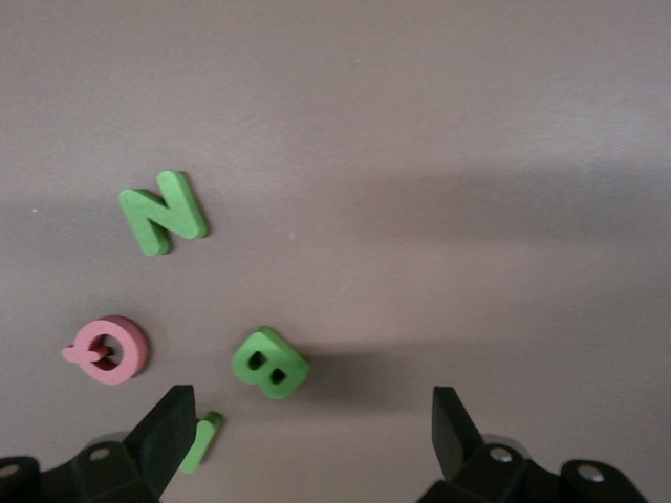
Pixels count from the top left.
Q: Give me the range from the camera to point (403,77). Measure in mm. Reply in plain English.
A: The distance between the lens and point (403,77) is 166 millimetres.
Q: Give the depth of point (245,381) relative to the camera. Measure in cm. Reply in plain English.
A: In camera coordinates, point (245,381) has a depth of 18.7 centimetres.
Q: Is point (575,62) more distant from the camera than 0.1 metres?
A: yes
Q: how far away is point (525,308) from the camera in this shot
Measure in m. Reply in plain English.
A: From where the picture was taken, point (525,308) is about 0.178 metres away.
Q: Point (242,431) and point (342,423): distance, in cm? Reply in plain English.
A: The distance of point (242,431) from point (342,423) is about 5.0 centimetres.
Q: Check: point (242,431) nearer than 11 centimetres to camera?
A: no
